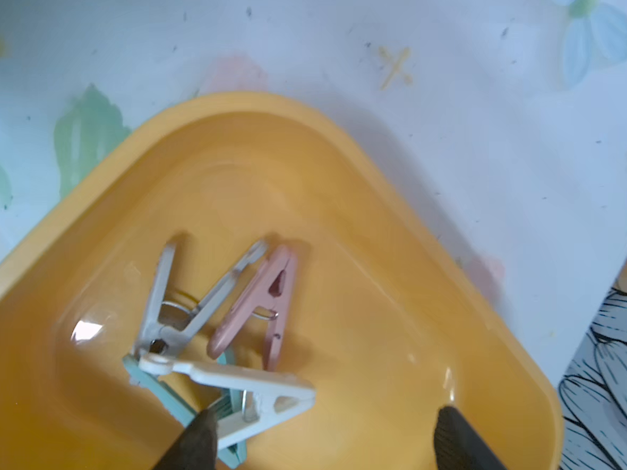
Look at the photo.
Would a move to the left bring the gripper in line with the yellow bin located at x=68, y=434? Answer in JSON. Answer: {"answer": true}
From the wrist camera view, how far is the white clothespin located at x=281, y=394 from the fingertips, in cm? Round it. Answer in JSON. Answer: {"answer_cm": 7}
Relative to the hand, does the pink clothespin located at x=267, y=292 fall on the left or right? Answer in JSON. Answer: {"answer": "left"}
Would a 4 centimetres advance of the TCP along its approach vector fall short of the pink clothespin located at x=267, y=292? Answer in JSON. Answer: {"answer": true}
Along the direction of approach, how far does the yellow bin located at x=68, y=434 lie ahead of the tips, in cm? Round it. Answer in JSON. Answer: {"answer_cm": 3}
